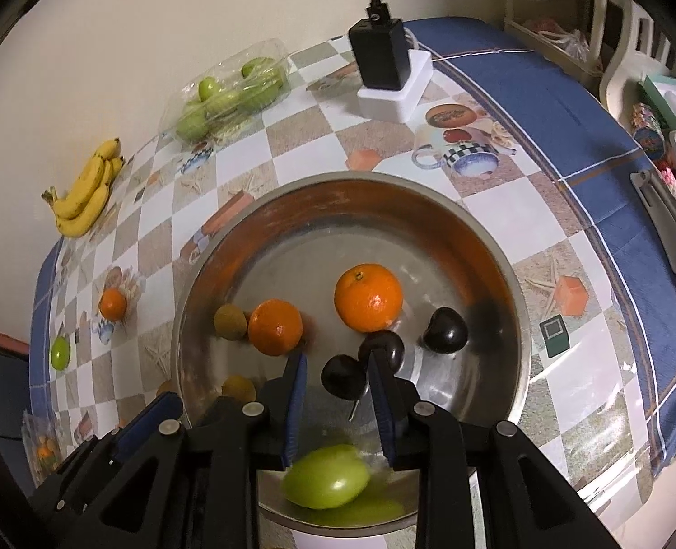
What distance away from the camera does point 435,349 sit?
15.0 centimetres

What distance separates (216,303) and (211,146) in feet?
0.73

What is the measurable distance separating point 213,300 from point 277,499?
153 mm

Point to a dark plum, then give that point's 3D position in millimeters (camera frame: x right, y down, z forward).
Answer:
(342, 375), at (3, 56, 145)

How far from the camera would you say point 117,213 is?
0.33m

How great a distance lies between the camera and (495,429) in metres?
0.06

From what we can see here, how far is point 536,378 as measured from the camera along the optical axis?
0.441 feet

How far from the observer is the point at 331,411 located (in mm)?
165

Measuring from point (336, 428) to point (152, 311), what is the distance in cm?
21.6

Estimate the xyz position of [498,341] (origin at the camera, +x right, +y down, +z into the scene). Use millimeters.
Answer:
(94, 38, 138)

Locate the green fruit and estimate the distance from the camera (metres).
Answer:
(326,474), 0.116 metres

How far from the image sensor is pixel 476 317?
155mm

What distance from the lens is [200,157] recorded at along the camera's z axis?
299 mm

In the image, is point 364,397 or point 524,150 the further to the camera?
point 524,150

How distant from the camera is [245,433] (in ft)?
0.21

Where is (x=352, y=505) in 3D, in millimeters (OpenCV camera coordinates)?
(10, 140, 125)

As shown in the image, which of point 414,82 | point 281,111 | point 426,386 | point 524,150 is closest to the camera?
point 426,386

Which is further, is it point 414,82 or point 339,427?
point 414,82

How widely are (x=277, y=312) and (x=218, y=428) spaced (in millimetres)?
98
